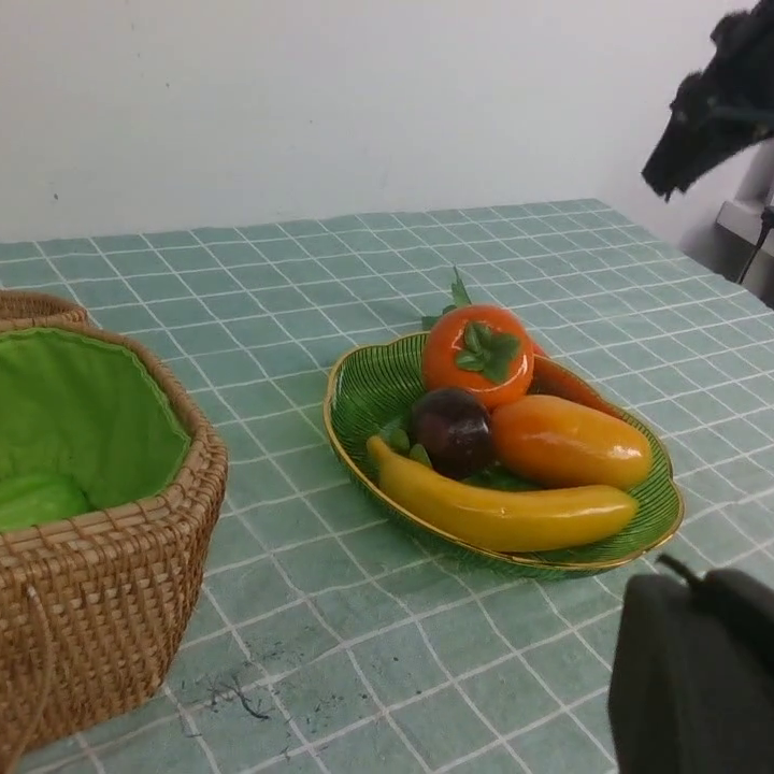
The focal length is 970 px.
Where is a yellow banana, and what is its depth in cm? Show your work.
Pixel: (511, 522)
Edges: (377, 481), (616, 532)
Apparent size = sqrt((616 - 377)**2 + (532 - 481)**2) = 244 px
Physical size ~ 15.7 cm
Depth = focal length * physical size / apparent size = 970 * 15.7 / 244 = 62.4 cm
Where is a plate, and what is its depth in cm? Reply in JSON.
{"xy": [372, 380], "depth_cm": 74.1}
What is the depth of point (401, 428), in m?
0.689
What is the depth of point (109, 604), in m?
0.411
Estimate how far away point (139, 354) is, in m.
0.491
